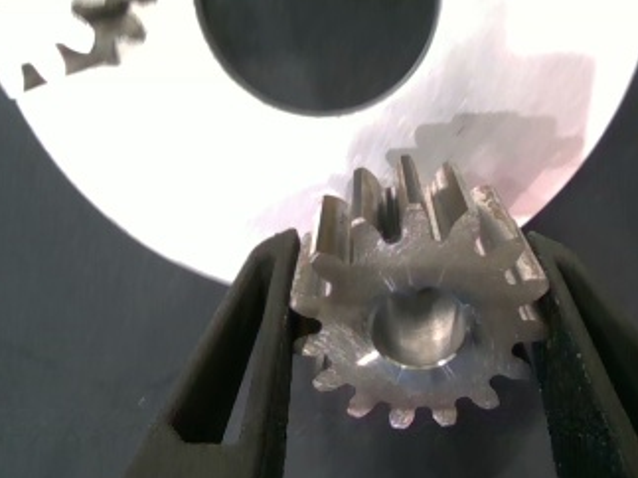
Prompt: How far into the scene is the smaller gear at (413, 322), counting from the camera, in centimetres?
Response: 10.8 cm

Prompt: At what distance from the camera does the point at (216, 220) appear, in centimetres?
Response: 15.4 cm

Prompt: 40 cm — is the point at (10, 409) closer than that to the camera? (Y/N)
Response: Y

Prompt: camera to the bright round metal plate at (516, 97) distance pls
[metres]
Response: 0.141 m

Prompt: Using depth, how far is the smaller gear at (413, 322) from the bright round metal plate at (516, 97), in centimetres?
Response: 6.2 cm

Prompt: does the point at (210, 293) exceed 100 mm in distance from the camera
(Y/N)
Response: Y

